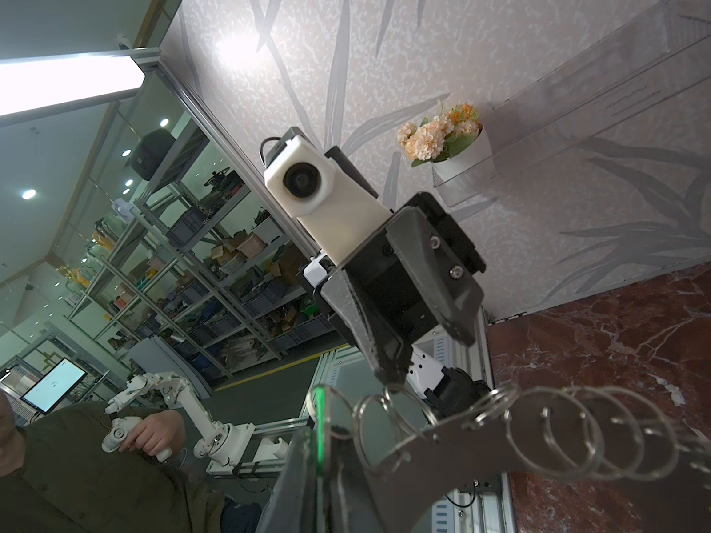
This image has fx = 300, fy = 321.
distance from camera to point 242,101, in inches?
26.0in
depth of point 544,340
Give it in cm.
66.0cm
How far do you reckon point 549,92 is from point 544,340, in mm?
433mm
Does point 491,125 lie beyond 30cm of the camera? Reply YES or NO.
YES
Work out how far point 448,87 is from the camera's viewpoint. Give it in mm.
583mm
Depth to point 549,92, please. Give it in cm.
55.9cm
